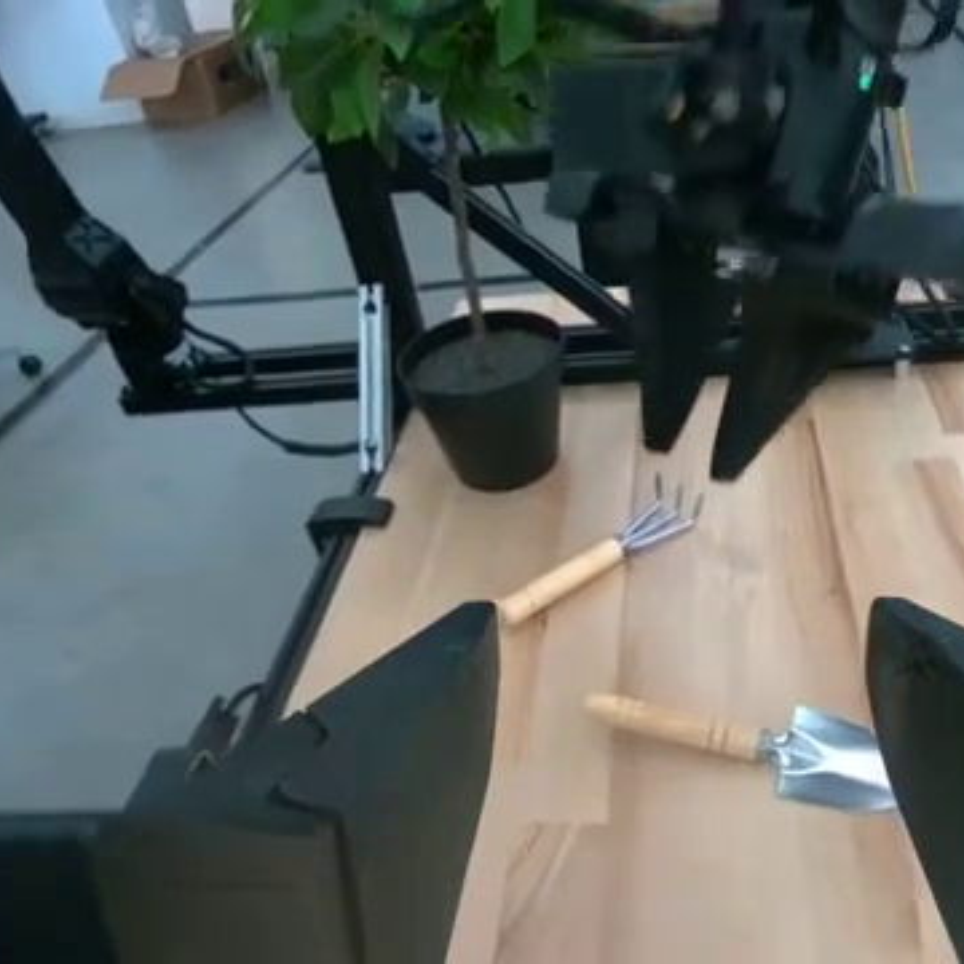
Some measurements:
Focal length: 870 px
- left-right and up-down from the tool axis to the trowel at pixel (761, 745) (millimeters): 69 to the right and 223 down
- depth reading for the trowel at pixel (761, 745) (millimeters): 441
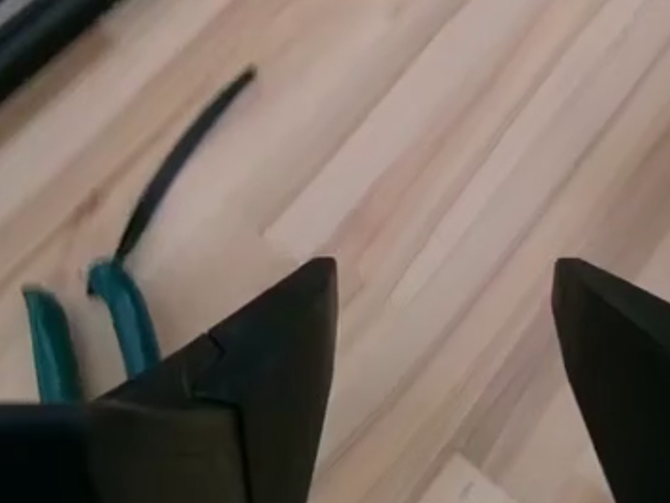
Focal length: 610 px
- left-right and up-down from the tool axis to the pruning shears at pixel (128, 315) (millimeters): 113 to the left and 72 down
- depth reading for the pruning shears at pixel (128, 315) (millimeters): 234
